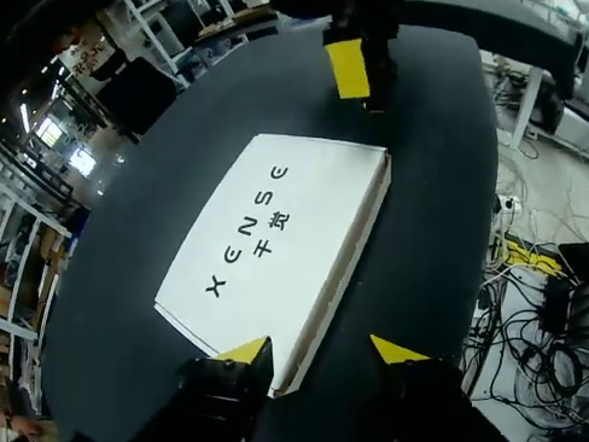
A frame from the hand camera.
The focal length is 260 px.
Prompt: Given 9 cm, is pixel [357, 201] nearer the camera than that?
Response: nope

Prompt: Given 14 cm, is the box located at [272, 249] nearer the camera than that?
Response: nope

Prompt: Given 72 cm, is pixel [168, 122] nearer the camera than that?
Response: yep

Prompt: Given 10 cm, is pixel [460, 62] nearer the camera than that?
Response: nope

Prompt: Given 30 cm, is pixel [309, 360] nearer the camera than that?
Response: yep

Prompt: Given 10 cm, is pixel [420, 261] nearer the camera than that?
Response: nope

